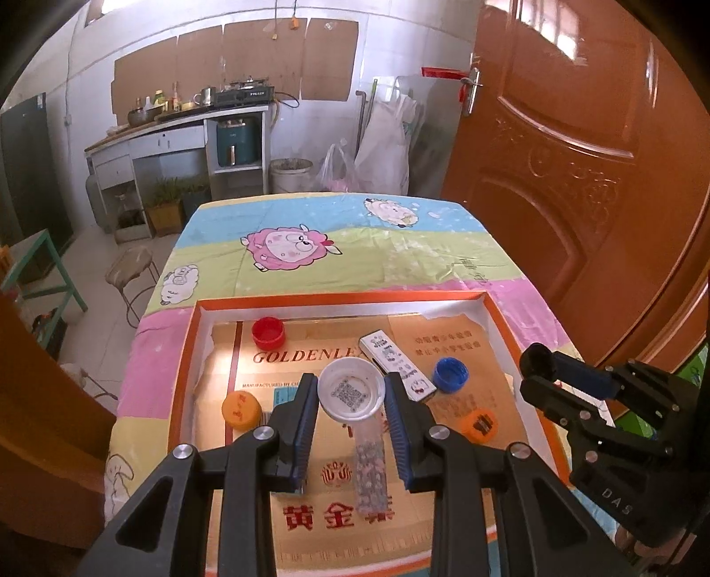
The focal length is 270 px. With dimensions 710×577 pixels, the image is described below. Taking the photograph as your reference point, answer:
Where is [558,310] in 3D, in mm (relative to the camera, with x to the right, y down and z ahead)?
(511, 1, 537)

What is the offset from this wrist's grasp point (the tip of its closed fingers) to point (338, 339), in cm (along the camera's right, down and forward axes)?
(-1.3, -0.8, 12.2)

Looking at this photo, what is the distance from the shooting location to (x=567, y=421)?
103mm

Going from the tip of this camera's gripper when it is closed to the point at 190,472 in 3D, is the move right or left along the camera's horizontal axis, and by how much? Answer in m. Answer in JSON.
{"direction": "left", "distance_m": 0.045}

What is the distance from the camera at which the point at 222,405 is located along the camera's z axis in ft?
0.58

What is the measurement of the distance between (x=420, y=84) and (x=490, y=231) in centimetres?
149.9

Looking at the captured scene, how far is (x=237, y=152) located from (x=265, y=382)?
155.7 centimetres

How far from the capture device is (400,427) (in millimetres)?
84

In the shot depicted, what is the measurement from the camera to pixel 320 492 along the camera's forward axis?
0.524 ft

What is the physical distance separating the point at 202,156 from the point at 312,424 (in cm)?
187.3

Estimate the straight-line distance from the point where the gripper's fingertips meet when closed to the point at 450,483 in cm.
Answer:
7.8

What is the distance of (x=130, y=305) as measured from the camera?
3.377ft

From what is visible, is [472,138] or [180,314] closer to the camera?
[180,314]

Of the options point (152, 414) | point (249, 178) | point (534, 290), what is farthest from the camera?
point (249, 178)

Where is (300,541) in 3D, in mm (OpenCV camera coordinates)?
(-35, 156, 133)

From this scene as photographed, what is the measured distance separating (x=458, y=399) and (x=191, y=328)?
240mm

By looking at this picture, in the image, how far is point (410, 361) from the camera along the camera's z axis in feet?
0.74

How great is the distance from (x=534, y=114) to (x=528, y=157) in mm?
132

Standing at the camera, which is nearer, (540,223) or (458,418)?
(458,418)

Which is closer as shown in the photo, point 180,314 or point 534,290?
point 180,314

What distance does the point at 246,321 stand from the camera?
25.4 cm

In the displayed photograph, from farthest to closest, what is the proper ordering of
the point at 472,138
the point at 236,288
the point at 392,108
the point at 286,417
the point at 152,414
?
the point at 392,108 > the point at 472,138 > the point at 236,288 > the point at 152,414 > the point at 286,417

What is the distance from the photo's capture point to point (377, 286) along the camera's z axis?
312 mm

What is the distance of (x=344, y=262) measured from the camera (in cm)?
33.9

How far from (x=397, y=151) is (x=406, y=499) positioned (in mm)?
1366

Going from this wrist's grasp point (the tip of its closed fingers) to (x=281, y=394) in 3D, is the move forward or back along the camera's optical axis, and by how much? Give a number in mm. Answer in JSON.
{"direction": "forward", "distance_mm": 60}

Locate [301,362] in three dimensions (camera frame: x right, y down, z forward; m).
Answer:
(-0.044, 0.045, 0.231)
